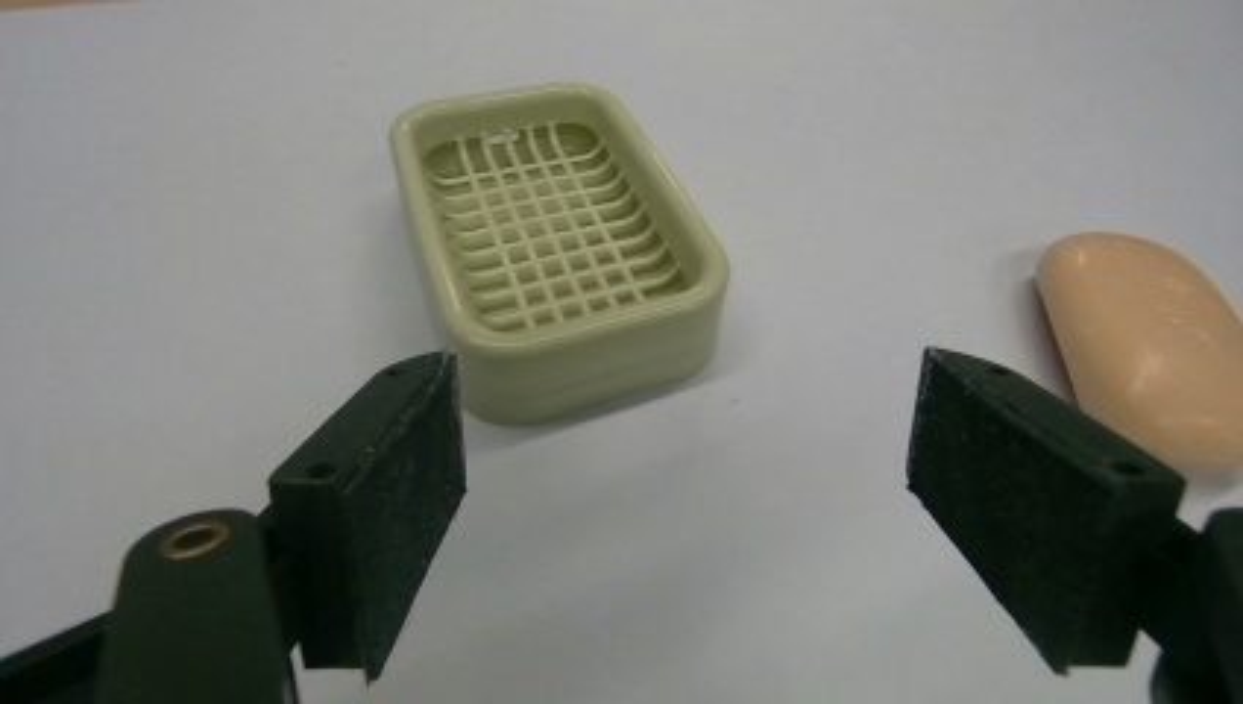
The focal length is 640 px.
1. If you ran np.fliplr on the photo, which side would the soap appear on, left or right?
Left.
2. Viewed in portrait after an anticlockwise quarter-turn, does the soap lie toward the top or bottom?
Top.
